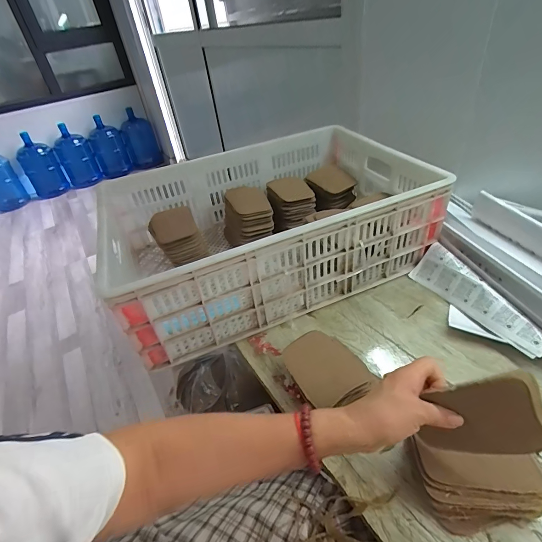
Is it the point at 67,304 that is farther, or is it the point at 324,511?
the point at 67,304

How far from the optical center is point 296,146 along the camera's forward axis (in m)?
0.90

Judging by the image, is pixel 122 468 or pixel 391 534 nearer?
pixel 122 468

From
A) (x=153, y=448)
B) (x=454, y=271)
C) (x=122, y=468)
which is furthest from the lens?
(x=454, y=271)

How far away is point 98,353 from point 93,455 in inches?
55.51

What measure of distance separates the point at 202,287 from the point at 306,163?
0.59 meters

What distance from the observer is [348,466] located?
0.42 metres

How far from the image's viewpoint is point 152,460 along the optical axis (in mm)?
296

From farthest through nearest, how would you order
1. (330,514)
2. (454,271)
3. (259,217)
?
(259,217), (454,271), (330,514)

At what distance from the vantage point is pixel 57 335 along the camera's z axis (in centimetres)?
164.3

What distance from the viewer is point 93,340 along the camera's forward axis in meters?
1.51

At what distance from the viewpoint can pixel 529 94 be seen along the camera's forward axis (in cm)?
73.6

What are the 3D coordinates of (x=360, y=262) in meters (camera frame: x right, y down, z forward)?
(0.163, -0.016, 0.611)

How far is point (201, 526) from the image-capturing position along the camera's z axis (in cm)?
41.2

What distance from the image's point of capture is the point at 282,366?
0.54 metres

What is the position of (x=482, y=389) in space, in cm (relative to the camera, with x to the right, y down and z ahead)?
(20.0, 11.2, 31.6)

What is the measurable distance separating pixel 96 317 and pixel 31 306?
37.8 centimetres

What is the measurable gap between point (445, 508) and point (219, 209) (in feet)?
2.52

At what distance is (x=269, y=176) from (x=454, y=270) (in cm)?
52.3

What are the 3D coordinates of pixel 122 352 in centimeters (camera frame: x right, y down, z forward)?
(-65.3, 35.6, 147.0)

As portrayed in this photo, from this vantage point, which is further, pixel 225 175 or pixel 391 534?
pixel 225 175

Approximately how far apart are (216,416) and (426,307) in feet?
1.44

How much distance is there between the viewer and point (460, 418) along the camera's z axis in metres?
0.33
